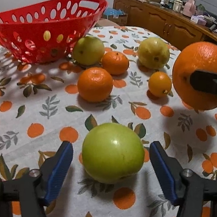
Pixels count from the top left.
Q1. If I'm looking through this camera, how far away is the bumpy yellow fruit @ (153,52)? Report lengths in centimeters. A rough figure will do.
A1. ~23 cm.

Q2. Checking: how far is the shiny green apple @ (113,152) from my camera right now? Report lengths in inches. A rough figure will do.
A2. ~4 in.

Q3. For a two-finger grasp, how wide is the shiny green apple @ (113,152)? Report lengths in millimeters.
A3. ~49 mm.

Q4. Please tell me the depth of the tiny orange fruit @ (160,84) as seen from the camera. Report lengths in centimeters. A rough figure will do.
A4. ~19 cm.

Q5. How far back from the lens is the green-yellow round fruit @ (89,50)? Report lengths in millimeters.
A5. ~213 mm.

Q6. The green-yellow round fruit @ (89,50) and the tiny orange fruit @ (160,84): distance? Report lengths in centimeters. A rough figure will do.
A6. ~12 cm.

